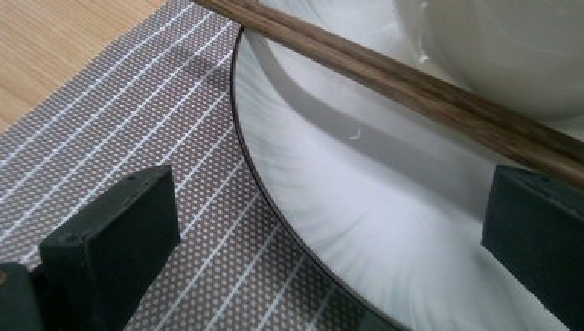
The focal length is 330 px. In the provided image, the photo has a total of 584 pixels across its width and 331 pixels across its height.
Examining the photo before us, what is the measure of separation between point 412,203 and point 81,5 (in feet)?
0.609

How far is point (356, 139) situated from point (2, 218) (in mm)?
127

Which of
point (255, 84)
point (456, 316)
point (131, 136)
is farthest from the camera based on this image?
point (131, 136)

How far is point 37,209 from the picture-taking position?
4.68 inches

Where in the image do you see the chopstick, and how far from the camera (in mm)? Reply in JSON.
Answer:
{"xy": [403, 83], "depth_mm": 95}

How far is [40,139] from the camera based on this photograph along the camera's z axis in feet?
0.434

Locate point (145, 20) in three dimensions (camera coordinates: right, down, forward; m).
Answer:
(-0.072, -0.072, 0.163)

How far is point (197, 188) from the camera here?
121 mm

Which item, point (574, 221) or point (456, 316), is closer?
point (574, 221)

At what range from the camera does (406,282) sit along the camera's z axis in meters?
0.090

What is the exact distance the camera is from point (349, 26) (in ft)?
0.467

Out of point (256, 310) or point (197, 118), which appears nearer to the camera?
point (256, 310)

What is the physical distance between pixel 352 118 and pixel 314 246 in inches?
2.37

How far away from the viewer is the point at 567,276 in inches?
2.49

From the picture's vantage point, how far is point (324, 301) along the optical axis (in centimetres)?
10.2

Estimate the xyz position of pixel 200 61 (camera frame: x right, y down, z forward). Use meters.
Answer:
(-0.041, -0.047, 0.149)

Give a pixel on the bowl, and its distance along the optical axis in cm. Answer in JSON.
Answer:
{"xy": [511, 28], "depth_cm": 6.8}

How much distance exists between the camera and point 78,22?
6.45 inches

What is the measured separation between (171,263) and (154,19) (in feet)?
0.397
